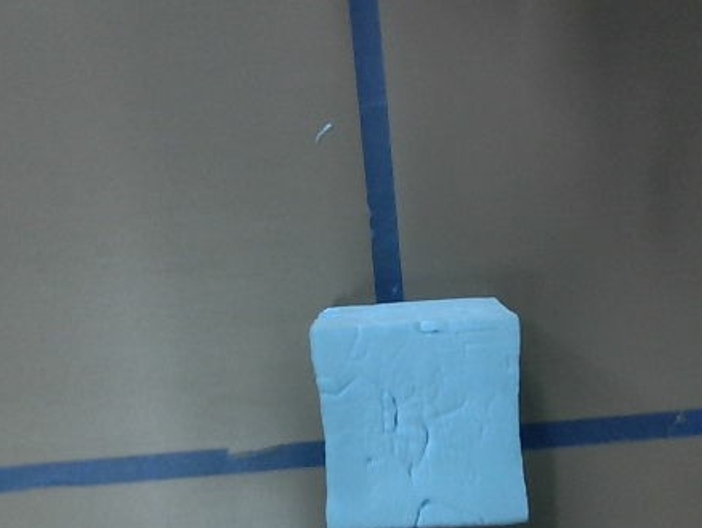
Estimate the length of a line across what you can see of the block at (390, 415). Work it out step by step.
True size ≈ 5.5 cm
Edges: (322, 419), (517, 409)
Size in the image = √((517 - 322)² + (419 - 409)²) = 195 px
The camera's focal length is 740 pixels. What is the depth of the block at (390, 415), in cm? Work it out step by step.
Distance = focal length × true size / size in the image = 740 × 5.5 / 195 = 20.9 cm
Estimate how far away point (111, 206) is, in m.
0.26
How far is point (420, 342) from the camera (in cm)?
20.7
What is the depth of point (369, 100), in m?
0.25
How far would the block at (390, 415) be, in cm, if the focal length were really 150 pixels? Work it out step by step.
Distance = focal length × true size / size in the image = 150 × 5.5 / 195 = 4.2 cm
